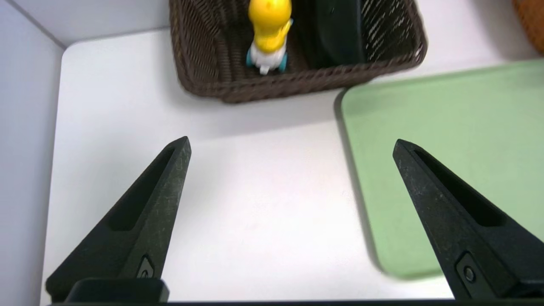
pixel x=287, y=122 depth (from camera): 40.4 cm
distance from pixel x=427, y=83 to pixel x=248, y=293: 39.3 cm
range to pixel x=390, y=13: 35.8 cm
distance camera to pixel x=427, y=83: 41.3 cm
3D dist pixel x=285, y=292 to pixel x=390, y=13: 38.3 cm
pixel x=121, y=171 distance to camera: 39.0 cm
